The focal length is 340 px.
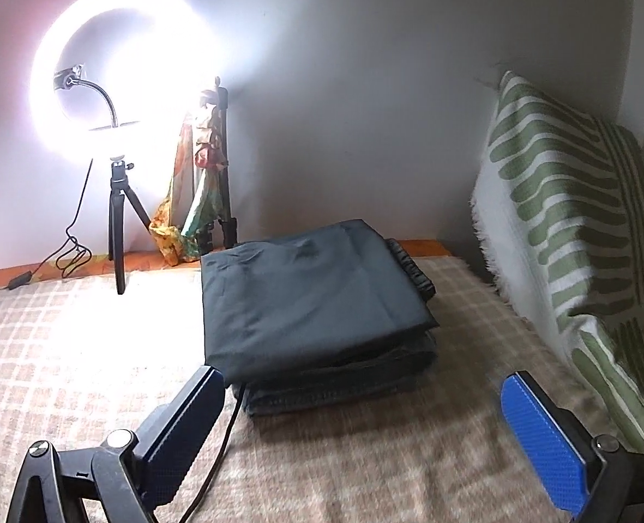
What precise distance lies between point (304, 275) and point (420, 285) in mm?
139

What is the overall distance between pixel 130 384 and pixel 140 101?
0.405 metres

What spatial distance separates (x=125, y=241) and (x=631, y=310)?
43.02 inches

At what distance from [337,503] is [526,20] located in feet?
3.032

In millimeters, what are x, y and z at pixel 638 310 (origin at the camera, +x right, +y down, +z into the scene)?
(739, 114, 520)

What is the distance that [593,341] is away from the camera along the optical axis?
398 millimetres

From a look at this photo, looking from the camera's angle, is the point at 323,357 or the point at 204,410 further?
the point at 323,357

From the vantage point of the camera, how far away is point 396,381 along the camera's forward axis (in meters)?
0.367

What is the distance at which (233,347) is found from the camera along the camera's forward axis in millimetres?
319

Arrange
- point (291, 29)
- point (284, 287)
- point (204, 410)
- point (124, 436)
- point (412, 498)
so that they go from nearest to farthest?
point (124, 436) < point (204, 410) < point (412, 498) < point (284, 287) < point (291, 29)

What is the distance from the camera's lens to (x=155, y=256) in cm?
58.3

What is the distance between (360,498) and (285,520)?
74 millimetres

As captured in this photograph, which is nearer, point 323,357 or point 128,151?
point 323,357

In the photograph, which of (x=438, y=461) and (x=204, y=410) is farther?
(x=438, y=461)

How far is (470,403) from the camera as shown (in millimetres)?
355

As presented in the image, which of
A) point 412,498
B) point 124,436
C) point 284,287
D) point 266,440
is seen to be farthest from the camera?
point 284,287

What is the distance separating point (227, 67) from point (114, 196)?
10.93 inches

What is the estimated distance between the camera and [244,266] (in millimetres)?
412

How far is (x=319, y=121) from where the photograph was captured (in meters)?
0.574

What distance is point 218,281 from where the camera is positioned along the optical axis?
0.383 meters

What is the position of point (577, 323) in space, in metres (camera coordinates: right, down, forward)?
(0.417, 0.102, 0.428)

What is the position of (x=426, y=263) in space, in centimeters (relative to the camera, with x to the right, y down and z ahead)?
(20.4, 0.5, 63.7)

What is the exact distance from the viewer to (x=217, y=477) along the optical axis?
265 mm
